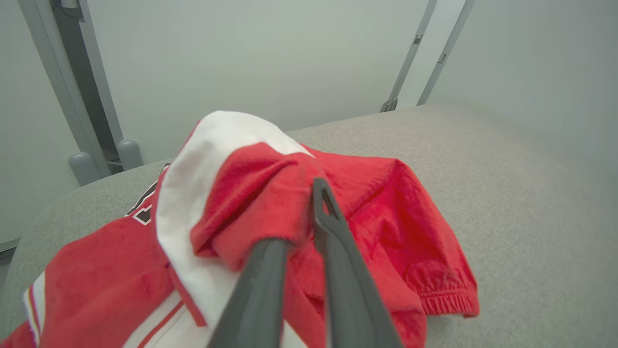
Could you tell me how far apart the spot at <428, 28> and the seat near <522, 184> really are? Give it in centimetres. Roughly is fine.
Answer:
81 centimetres
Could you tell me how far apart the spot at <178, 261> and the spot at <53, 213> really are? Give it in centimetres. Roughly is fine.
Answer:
24 centimetres
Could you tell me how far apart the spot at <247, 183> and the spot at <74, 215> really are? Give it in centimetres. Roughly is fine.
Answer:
25 centimetres
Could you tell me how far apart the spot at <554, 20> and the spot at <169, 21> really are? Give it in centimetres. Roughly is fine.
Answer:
98 centimetres
